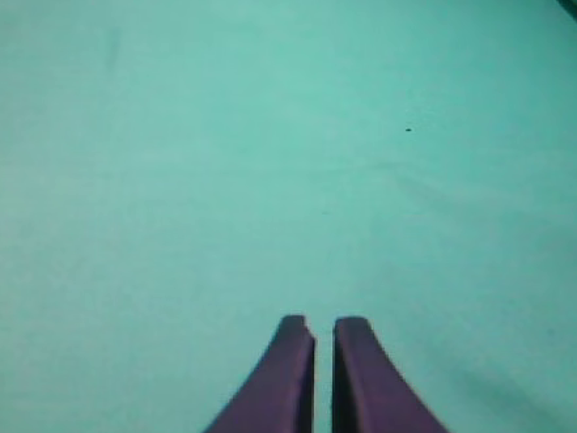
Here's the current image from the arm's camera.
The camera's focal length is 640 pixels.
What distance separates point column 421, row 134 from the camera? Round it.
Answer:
0.41 m
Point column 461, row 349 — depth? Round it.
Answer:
0.28 m
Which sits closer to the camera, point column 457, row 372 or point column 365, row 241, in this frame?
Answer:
point column 457, row 372
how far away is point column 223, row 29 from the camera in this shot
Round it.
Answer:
0.55 m
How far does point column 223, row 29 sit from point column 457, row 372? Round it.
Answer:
0.38 m
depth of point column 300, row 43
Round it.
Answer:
0.52 m
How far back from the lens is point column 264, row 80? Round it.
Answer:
0.48 m
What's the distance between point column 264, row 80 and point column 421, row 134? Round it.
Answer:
0.13 m
